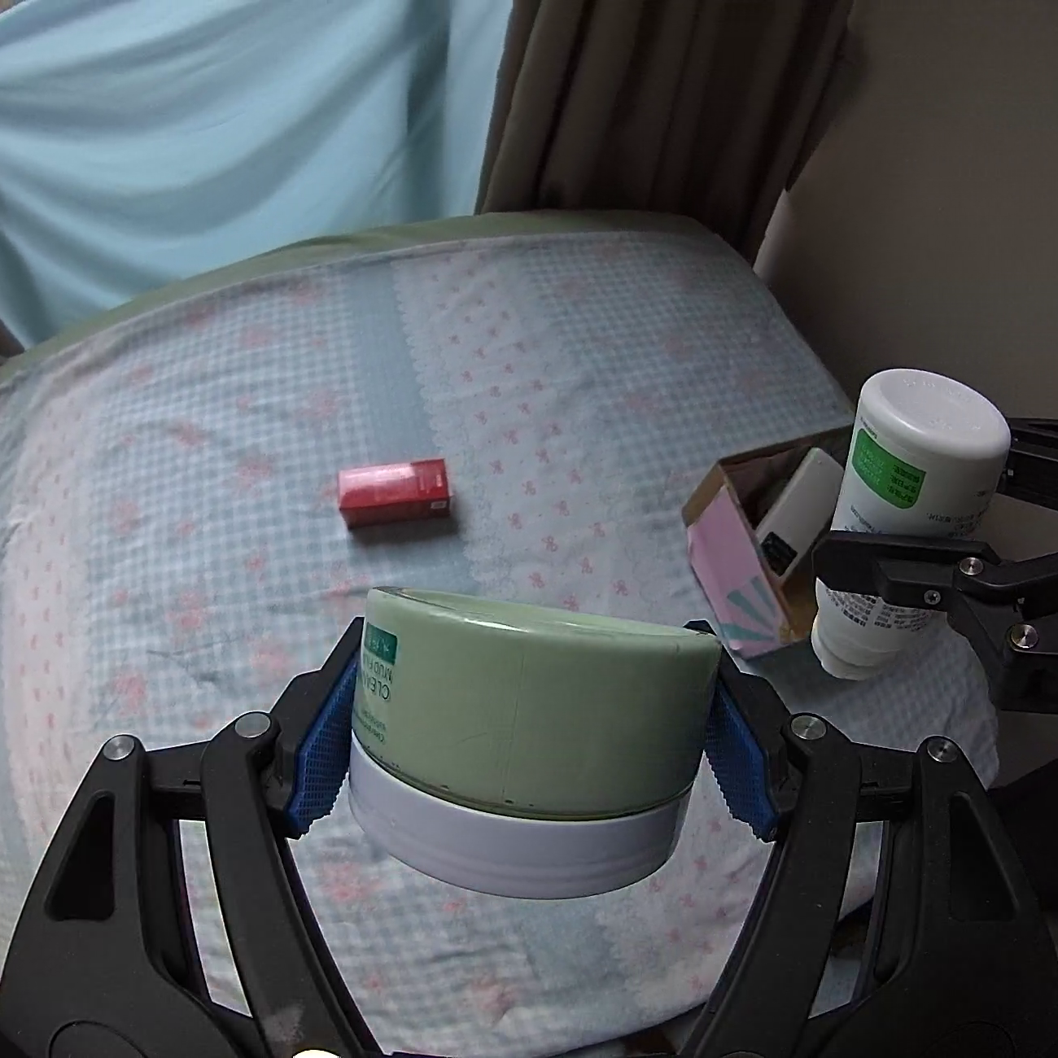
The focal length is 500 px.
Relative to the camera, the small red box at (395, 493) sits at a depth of 435 mm.
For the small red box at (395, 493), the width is 54 mm.
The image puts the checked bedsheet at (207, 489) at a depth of 447 mm.
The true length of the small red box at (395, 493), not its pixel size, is 101 mm.
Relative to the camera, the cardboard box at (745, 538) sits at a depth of 393 mm.
